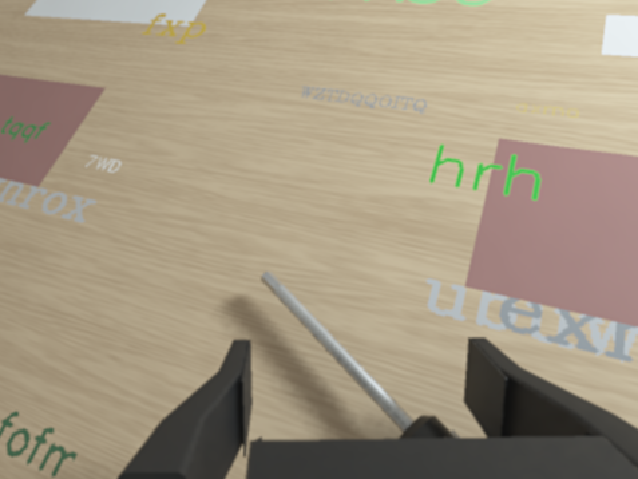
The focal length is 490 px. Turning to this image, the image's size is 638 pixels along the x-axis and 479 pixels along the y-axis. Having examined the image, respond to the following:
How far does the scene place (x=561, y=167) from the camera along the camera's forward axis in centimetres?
22.1

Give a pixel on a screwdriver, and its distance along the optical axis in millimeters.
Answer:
[356, 371], 179 millimeters

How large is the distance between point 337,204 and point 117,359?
4.82 inches

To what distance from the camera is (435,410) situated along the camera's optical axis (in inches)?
7.11

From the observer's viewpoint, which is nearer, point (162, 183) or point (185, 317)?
point (185, 317)

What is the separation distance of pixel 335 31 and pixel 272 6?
2.10 inches

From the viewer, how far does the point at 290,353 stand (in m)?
0.200

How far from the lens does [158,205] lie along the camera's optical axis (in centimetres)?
25.0

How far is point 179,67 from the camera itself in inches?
11.82

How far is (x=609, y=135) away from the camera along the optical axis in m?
0.225

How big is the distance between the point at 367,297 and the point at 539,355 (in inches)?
2.65

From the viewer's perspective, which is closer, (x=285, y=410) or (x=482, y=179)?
(x=285, y=410)

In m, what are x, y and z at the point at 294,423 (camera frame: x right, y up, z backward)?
(-0.009, -0.071, -0.186)

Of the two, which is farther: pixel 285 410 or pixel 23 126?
pixel 23 126

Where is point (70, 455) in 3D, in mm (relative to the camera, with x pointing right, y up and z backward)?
(-102, -89, -194)

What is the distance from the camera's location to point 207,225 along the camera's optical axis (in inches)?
9.37

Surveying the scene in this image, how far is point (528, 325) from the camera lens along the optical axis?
0.623 feet

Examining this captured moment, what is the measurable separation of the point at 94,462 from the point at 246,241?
112 mm
